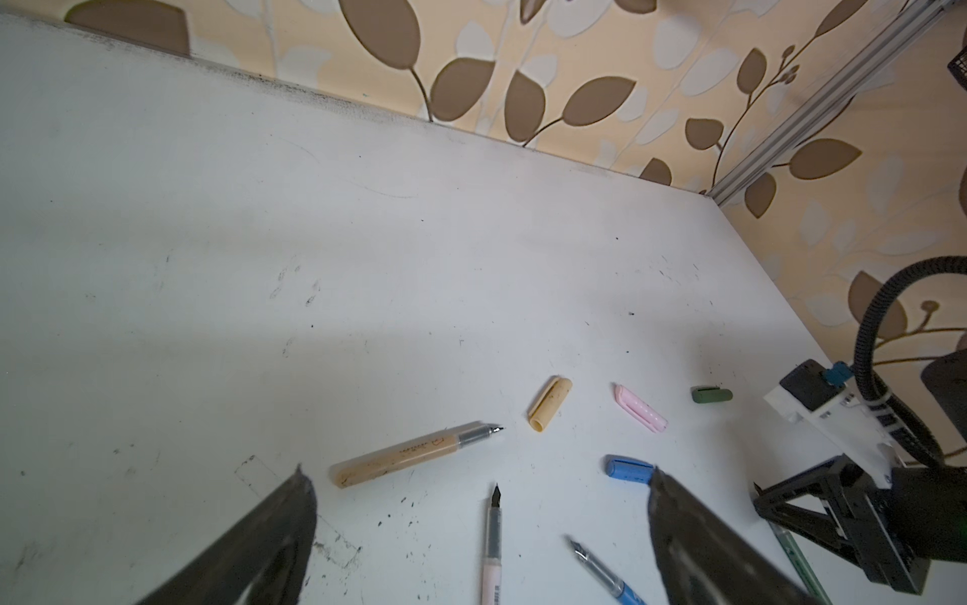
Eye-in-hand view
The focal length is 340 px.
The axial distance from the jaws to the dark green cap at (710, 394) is 23.7cm.
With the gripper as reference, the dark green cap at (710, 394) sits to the right.
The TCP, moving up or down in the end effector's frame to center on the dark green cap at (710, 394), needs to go 17.4cm down.
